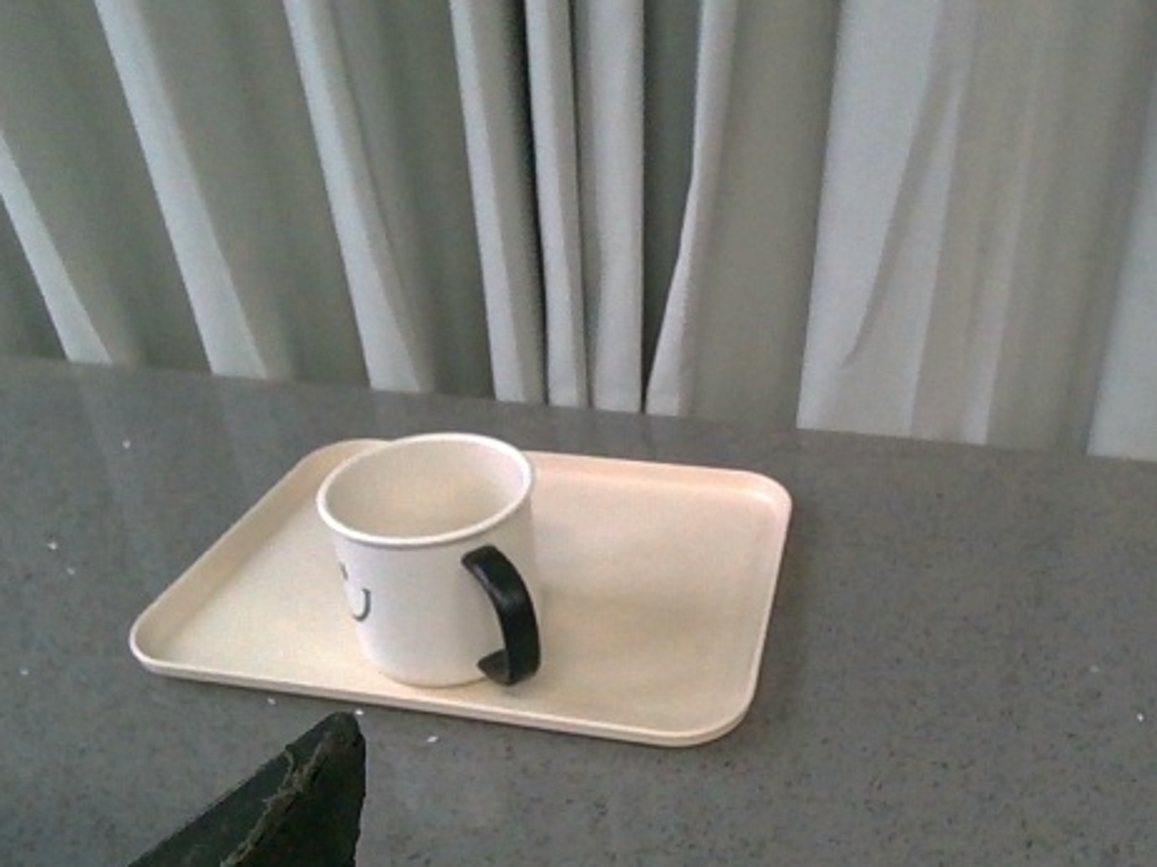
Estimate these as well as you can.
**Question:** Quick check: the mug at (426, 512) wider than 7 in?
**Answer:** Nope.

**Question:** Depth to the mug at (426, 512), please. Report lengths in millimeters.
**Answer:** 474 mm.

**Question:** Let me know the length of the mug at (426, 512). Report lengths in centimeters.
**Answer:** 11.6 cm.

